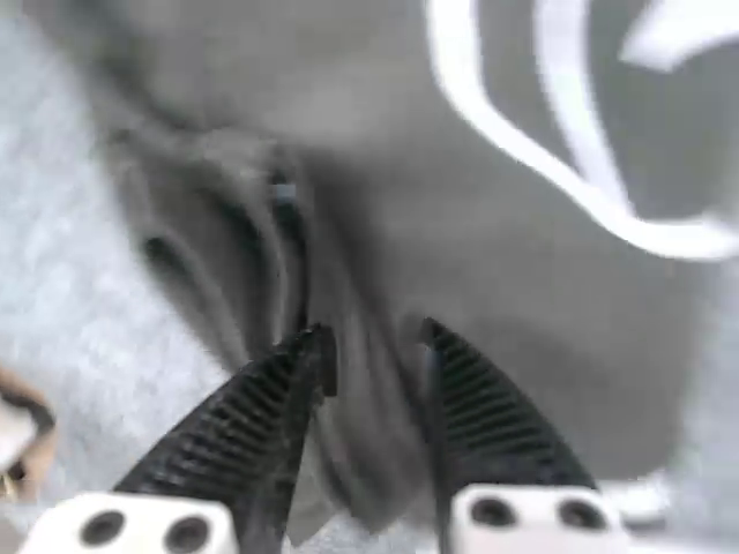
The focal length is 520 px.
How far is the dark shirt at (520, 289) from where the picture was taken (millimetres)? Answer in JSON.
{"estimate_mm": 130}
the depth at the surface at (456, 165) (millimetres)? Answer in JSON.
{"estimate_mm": 121}
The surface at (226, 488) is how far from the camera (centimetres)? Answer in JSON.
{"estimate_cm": 8.3}
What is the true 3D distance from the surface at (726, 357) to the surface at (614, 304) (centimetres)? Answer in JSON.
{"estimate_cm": 3.2}
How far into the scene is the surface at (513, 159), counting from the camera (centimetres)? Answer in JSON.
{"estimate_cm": 11.7}
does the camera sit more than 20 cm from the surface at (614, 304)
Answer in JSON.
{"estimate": false}
